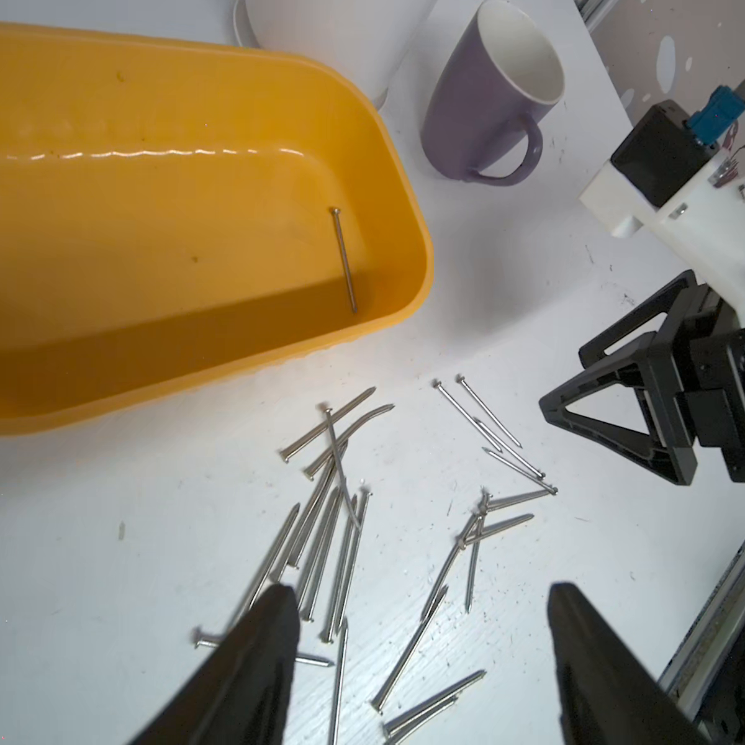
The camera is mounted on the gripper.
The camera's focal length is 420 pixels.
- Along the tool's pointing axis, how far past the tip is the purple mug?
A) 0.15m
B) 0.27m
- B
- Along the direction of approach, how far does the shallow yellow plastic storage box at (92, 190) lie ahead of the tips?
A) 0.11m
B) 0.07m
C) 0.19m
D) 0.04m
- C
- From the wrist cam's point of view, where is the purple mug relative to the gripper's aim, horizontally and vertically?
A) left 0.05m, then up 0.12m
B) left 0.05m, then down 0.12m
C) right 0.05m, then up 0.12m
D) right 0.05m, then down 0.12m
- C
